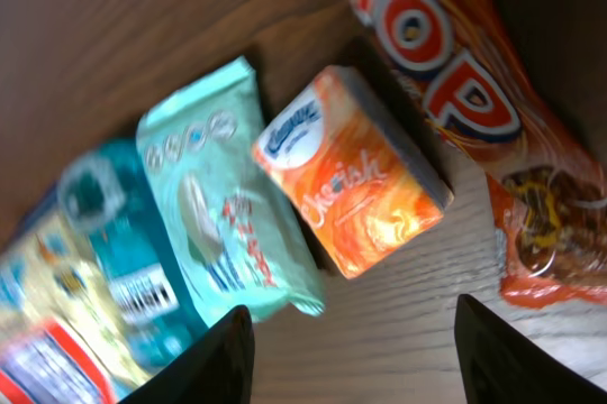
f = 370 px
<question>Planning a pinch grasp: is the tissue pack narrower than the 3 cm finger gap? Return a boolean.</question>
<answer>false</answer>
